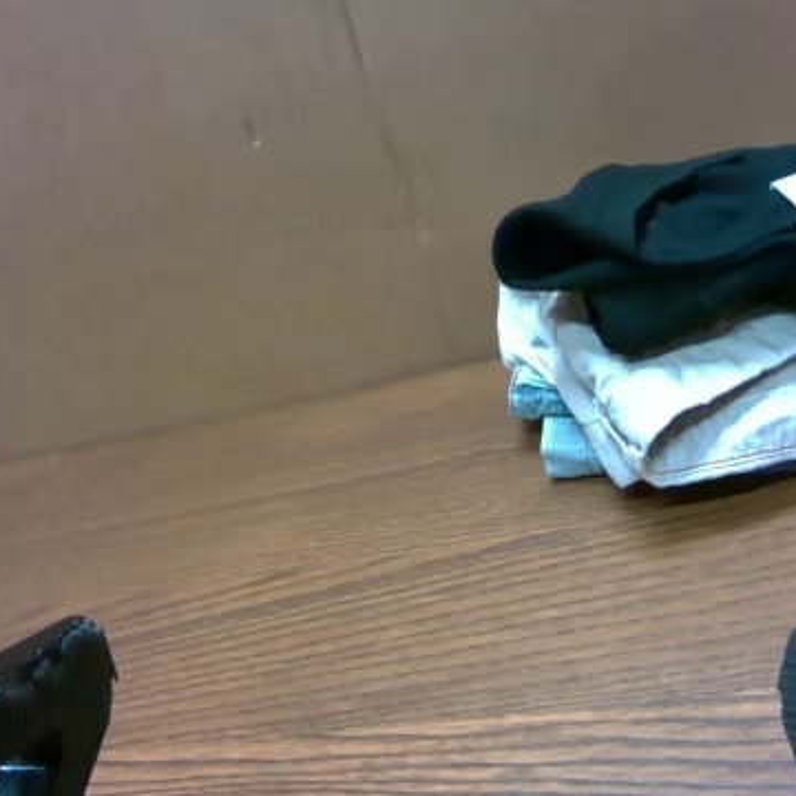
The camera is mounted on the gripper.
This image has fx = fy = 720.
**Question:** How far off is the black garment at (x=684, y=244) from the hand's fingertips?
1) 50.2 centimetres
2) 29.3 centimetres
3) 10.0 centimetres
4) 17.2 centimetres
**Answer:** 2

